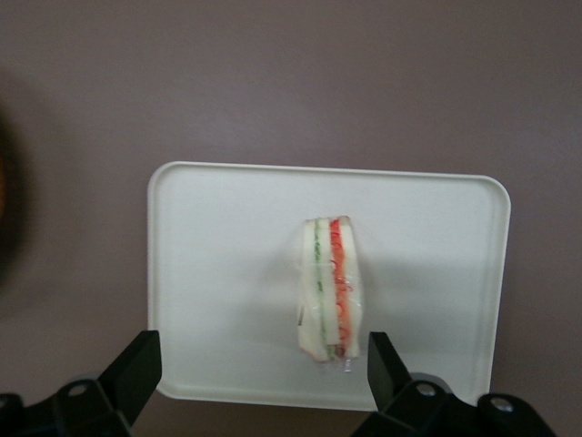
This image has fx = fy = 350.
The lateral shift required before the jaws line up with the sandwich is 4.7 cm right.
